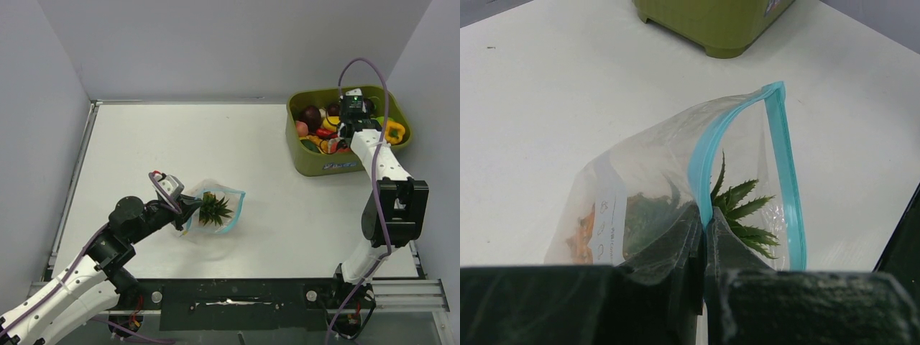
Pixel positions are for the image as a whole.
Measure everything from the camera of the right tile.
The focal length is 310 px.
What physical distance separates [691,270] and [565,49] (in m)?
0.528

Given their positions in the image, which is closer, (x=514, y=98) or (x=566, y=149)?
(x=566, y=149)

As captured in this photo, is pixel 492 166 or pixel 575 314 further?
pixel 492 166

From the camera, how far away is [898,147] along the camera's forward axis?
452 mm

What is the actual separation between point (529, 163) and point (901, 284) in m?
0.473

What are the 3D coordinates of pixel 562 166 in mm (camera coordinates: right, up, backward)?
(-159, 8, -406)

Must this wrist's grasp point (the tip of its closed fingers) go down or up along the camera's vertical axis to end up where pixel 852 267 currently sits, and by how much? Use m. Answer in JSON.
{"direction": "down", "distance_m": 0.095}

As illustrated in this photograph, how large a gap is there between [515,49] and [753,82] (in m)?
0.380

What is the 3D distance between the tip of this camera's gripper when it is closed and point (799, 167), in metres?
0.311

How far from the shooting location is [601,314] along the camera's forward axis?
0.034m

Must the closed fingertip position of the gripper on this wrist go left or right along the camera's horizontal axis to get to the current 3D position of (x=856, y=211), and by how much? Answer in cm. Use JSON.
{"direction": "right", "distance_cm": 21.1}

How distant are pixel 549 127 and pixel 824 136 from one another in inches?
15.45

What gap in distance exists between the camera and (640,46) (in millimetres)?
538

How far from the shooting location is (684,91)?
488 millimetres

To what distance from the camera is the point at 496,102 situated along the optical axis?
17.88 inches

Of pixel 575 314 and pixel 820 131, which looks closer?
pixel 575 314

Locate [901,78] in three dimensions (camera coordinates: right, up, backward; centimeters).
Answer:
(39.1, 17.5, -54.1)

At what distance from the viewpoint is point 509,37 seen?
0.527 meters

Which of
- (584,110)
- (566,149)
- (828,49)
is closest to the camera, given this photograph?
(566,149)

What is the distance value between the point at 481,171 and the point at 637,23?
0.353m

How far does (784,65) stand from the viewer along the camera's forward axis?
537 millimetres

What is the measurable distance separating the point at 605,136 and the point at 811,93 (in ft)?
1.094

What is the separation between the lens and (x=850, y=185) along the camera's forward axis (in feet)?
1.352

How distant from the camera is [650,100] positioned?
0.474m

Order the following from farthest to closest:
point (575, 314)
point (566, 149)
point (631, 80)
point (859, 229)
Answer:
1. point (631, 80)
2. point (566, 149)
3. point (859, 229)
4. point (575, 314)

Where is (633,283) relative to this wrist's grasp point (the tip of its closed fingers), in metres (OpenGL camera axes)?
(-0.016, 0.003, 0.106)

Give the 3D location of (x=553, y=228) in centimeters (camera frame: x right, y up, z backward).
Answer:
(-15.2, -6.4, -36.2)
